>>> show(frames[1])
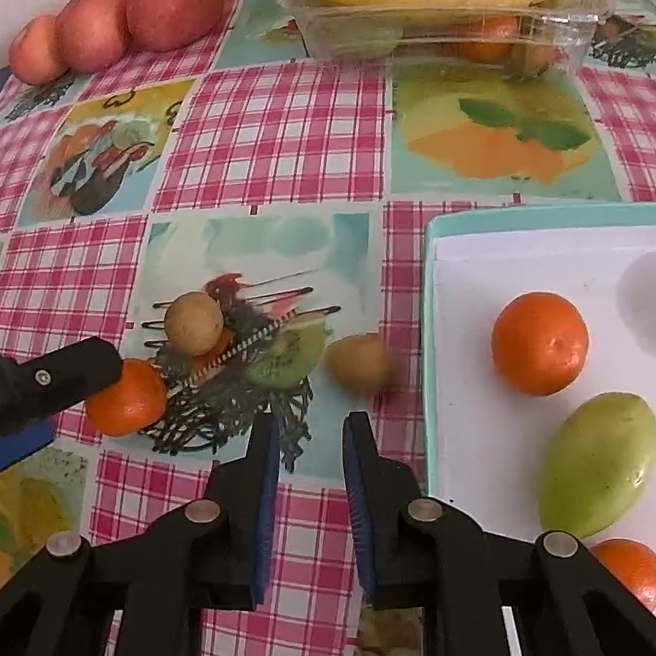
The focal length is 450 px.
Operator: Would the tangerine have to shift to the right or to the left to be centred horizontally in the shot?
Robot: left
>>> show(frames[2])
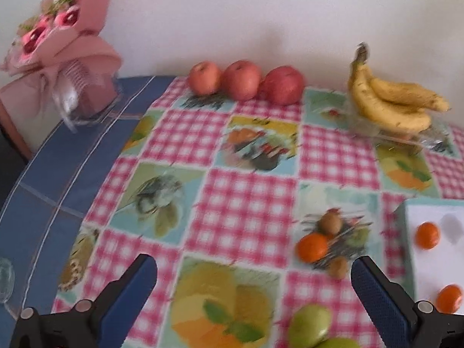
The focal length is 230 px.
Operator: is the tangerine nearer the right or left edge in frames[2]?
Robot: right
